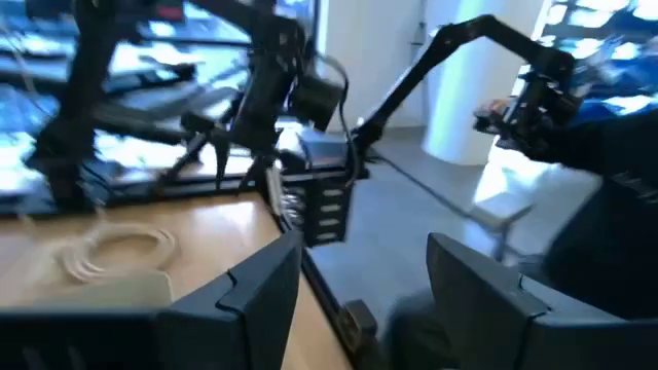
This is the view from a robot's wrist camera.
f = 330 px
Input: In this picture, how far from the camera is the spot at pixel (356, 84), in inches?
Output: That's 137.4 inches.
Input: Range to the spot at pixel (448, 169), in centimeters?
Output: Roughly 325.3 centimeters from the viewpoint.
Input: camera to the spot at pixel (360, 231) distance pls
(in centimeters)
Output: That's 212.9 centimeters.
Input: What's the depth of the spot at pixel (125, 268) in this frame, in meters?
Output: 0.503 meters or so.
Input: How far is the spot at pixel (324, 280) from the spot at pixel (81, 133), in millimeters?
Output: It comes to 471 millimeters.
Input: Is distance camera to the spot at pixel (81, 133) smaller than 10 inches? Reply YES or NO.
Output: NO.
